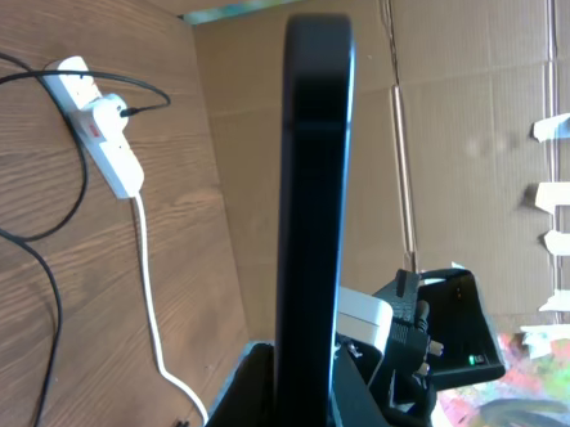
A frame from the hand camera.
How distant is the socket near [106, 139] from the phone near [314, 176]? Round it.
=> about 55 cm
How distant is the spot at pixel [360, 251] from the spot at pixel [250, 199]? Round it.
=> about 30 cm
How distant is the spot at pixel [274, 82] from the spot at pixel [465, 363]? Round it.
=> about 83 cm
